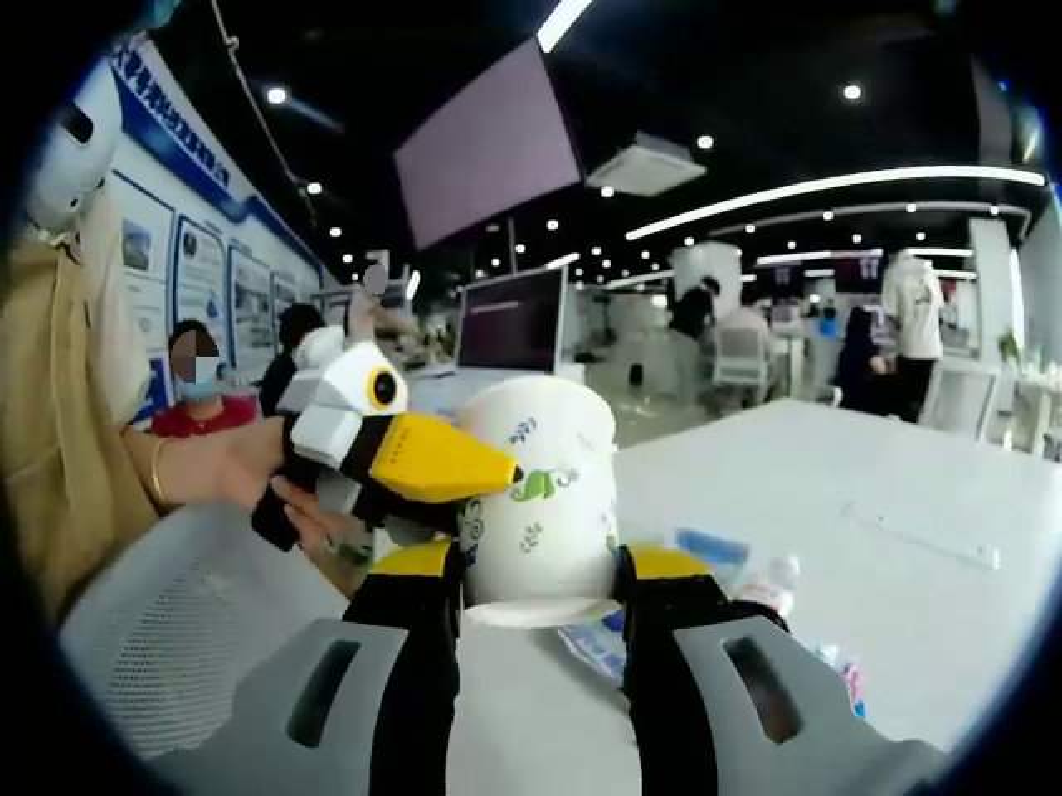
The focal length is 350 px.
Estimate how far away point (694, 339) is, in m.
3.347
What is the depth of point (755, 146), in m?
2.354
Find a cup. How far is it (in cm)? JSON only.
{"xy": [540, 539], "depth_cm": 9.6}
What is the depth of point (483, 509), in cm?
10.6
